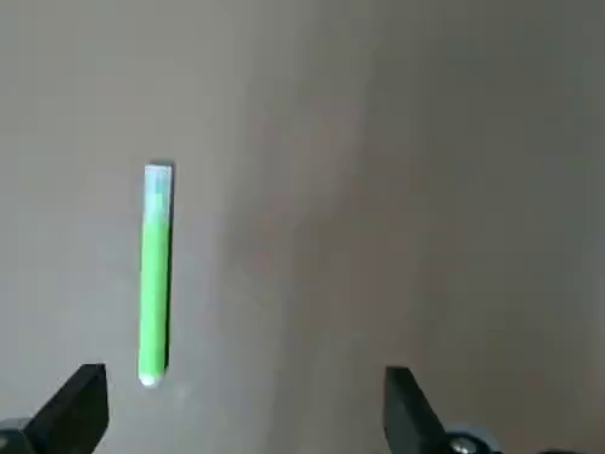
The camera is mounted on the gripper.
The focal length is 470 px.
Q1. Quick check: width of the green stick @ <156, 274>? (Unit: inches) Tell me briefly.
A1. Roughly 0.7 inches.

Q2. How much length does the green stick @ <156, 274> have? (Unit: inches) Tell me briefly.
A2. Probably 5.4 inches.

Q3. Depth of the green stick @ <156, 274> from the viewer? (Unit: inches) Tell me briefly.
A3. Looks like 11.1 inches.

